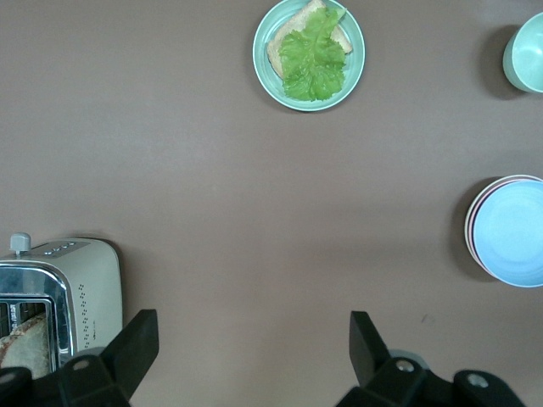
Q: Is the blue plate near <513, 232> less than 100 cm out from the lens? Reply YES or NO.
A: YES
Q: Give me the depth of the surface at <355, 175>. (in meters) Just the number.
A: 0.623
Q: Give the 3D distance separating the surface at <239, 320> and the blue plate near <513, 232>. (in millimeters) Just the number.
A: 556
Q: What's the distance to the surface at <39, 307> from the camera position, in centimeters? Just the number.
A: 48.7
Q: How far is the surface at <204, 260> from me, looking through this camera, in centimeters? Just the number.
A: 63.0
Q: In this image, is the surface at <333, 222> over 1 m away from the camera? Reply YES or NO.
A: NO
